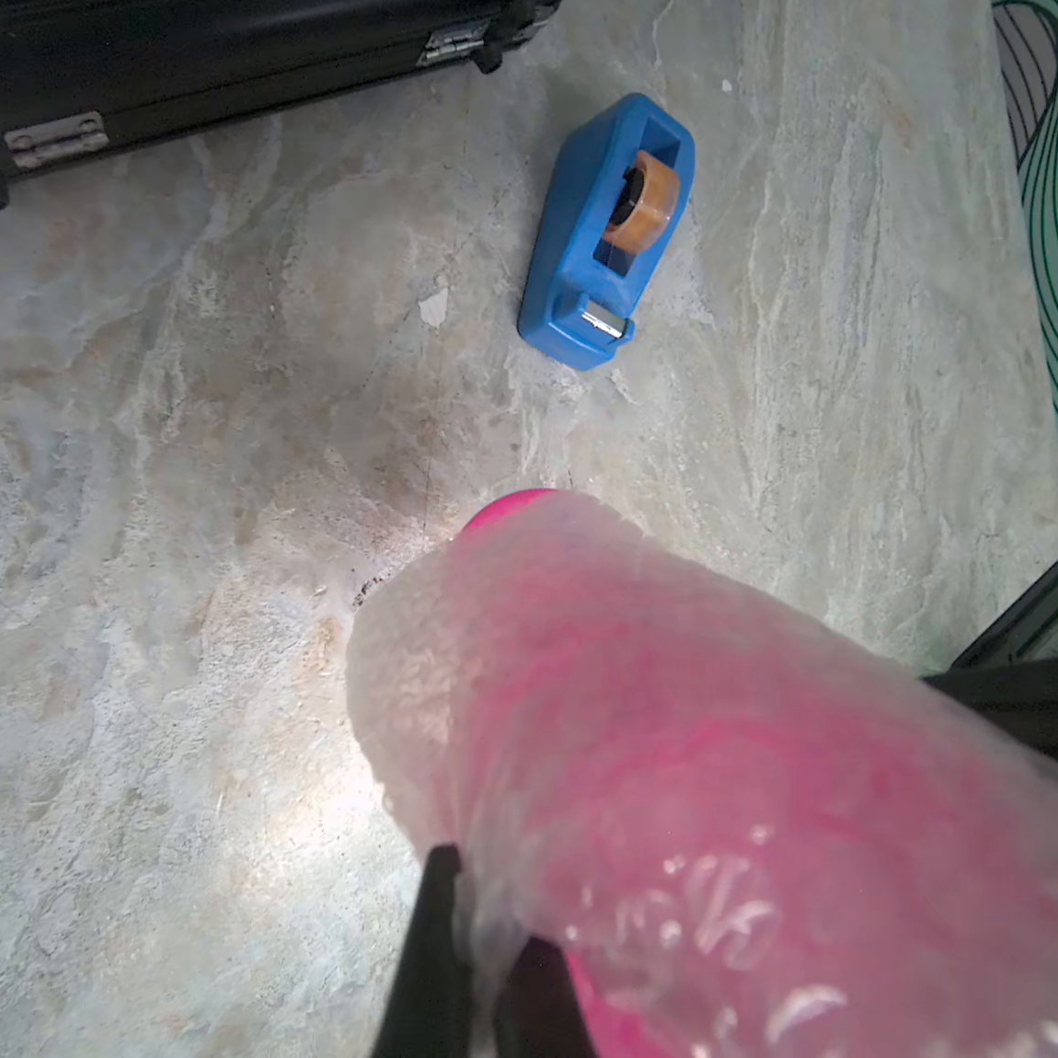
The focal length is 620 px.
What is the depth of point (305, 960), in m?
0.306
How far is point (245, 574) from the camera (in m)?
0.283
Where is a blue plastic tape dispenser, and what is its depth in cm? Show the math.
Pixel: (622, 178)
Edge pixels: (544, 206), (662, 253)
Size in the image = sqrt((662 - 544)**2 + (253 - 206)**2) = 127 px
Real size ~ 6.6 cm
Distance = focal length * real size / size in the image = 620 * 6.6 / 127 = 32.2 cm
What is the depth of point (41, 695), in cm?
25.4
